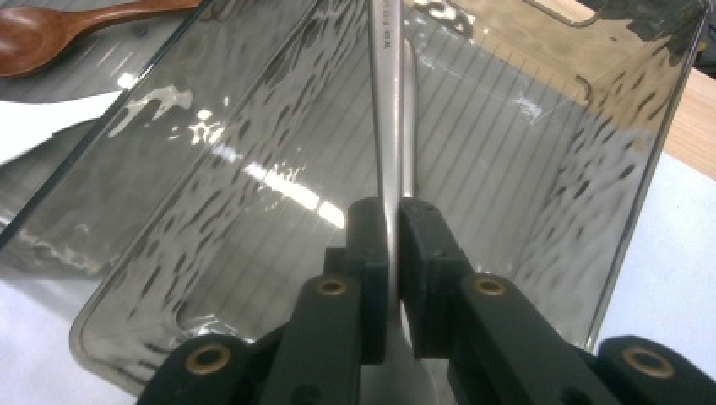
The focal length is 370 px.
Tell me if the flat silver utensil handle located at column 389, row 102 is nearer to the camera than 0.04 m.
No.
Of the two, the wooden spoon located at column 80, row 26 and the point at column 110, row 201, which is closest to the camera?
The point at column 110, row 201.
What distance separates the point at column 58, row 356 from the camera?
0.179 m.
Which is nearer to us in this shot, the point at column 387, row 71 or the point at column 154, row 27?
The point at column 387, row 71.
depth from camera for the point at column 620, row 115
0.192 m.
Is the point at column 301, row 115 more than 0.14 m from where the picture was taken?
Yes.
